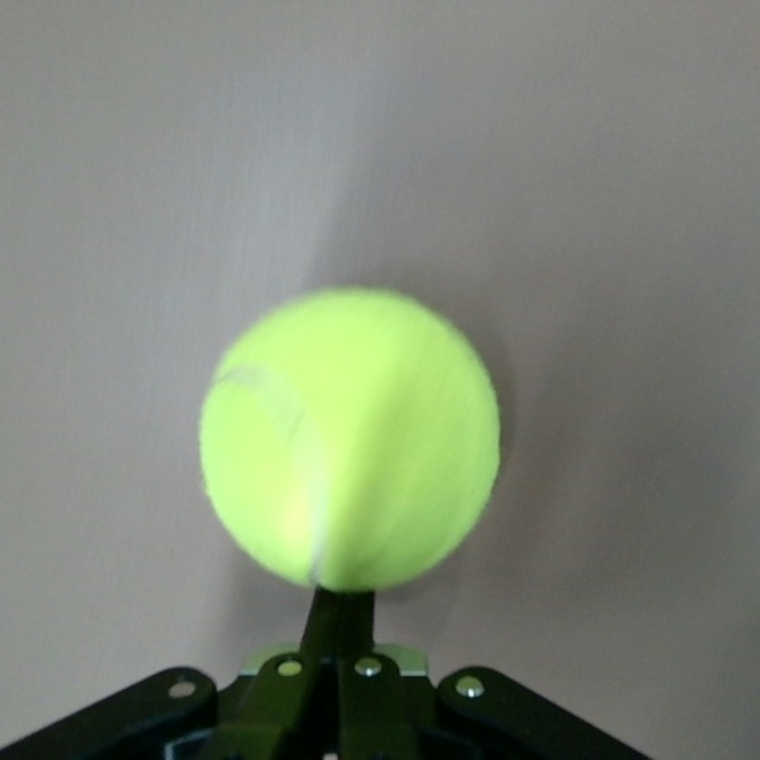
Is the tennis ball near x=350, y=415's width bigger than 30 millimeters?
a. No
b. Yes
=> b
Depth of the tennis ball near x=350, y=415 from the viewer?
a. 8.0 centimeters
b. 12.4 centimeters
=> b
